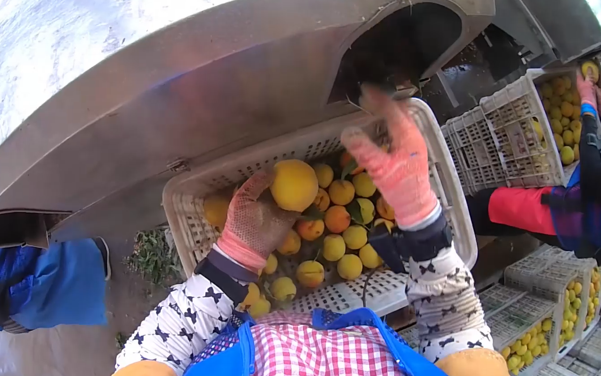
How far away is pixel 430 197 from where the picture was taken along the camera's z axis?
0.958ft

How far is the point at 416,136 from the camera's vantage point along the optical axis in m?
0.274

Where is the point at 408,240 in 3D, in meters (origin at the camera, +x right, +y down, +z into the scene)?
(0.130, 0.060, 0.307)

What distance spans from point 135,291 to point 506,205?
6.061 feet

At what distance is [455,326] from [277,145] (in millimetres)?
393

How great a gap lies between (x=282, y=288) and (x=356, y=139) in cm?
46.4

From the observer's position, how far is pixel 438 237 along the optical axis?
283mm

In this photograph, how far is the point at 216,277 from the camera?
0.313 meters

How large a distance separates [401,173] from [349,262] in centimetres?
43.1

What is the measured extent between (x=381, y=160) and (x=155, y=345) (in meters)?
0.336

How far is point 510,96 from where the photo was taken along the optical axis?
64.2 centimetres

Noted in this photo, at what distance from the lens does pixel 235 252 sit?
0.314 m

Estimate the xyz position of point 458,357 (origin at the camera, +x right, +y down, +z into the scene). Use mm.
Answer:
(172, 173, 215)

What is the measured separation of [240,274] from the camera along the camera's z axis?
32.1 centimetres

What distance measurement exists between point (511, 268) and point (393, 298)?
1455 millimetres

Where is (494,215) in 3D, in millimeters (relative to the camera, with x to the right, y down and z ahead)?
(686, 79, 789)

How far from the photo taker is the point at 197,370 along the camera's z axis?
0.194m

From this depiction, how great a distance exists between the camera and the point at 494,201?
2.590 ft
